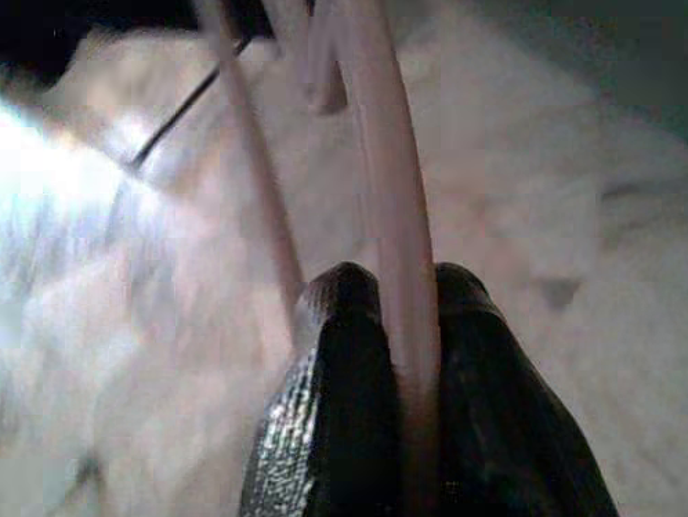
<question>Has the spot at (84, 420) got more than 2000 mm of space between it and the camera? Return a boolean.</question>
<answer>false</answer>
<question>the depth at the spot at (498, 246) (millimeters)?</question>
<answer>It's about 788 mm away.</answer>
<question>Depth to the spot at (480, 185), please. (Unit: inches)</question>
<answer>That's 32.3 in.</answer>
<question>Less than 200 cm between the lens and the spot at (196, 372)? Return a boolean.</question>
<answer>true</answer>
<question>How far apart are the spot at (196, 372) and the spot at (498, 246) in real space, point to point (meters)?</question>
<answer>It's about 0.515 m.</answer>
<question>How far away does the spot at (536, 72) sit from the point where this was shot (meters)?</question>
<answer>Depth: 0.827 m.</answer>
